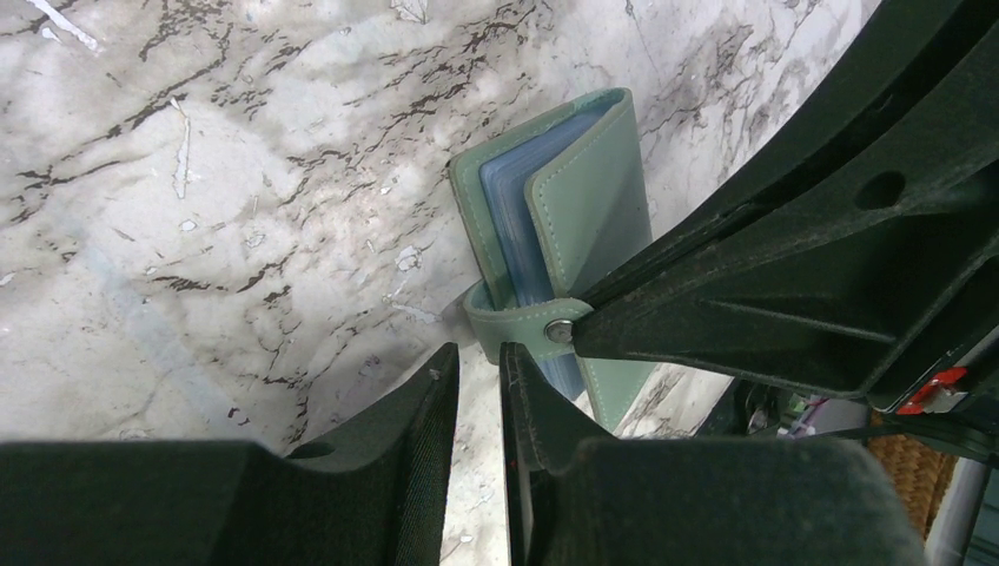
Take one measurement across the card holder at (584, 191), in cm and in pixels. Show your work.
Physical size ≈ 7.9 cm
Opposite edges: (537, 116), (568, 352)
Apparent size = sqrt((568 - 537)^2 + (352 - 116)^2) = 238 px
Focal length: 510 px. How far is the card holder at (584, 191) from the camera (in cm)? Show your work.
Depth = focal length * physical size / apparent size = 510 * 7.9 / 238 = 16.9 cm
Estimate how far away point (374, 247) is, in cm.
14.3
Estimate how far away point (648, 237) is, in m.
0.195
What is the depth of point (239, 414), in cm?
12.7
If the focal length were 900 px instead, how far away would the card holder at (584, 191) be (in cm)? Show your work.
Depth = focal length * physical size / apparent size = 900 * 7.9 / 238 = 29.9 cm
